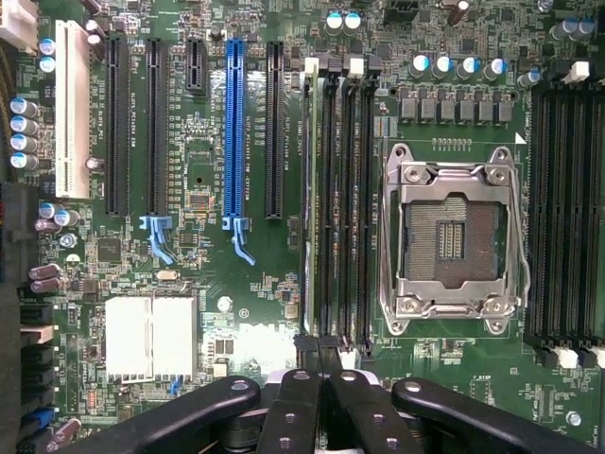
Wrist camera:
the ram at (311, 189) to the empty processor socket at (453, 237) dist (cm):
8
the surface at (266, 50) to the surface at (389, 218) dist (cm):
11
the surface at (254, 103) to the surface at (581, 102) dist (cm):
18
